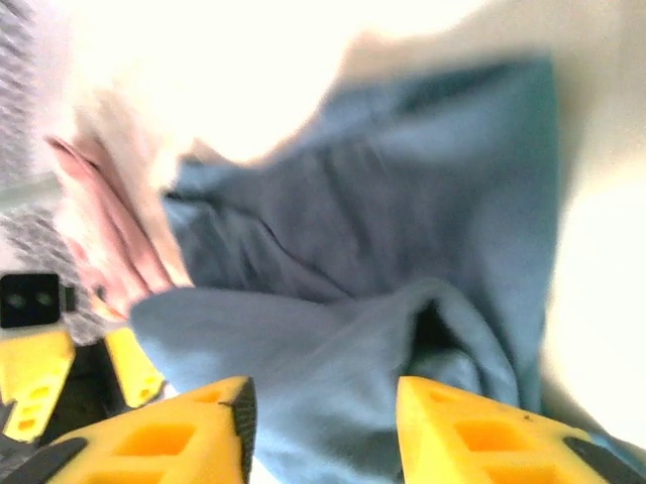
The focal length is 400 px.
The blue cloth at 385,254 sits 8.0 cm from the gripper's fingertips.
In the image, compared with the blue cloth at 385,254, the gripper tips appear lower.
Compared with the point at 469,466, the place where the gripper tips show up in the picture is higher.
